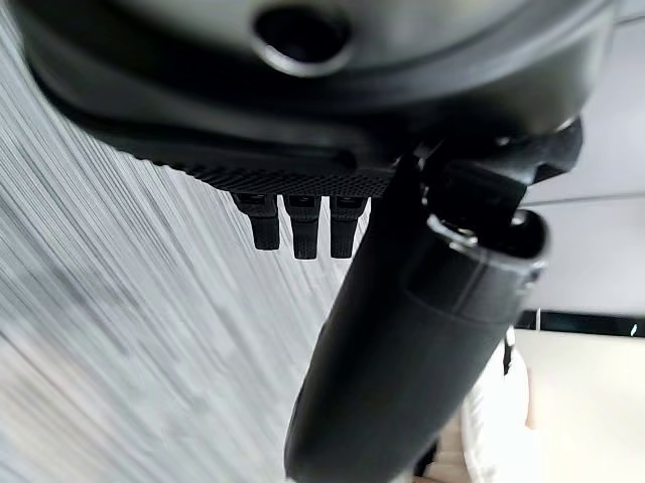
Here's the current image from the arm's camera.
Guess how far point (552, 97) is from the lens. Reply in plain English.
From where the picture was taken, point (552, 97) is about 5.5 cm away.

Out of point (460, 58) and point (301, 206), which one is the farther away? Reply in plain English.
Seen from the camera, of point (460, 58) and point (301, 206) the further one is point (301, 206).

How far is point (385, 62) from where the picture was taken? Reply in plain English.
From the viewpoint of this photo, point (385, 62) is 5.1 cm away.

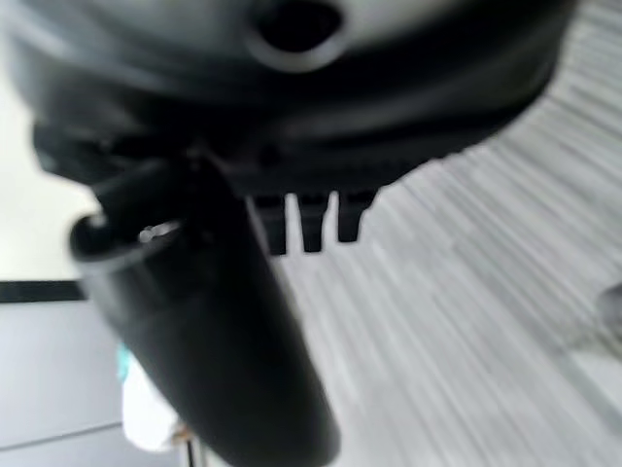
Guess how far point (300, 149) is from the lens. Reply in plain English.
From where the picture was taken, point (300, 149) is about 6.2 cm away.

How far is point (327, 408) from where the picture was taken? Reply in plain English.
From the viewpoint of this photo, point (327, 408) is 9.5 cm away.

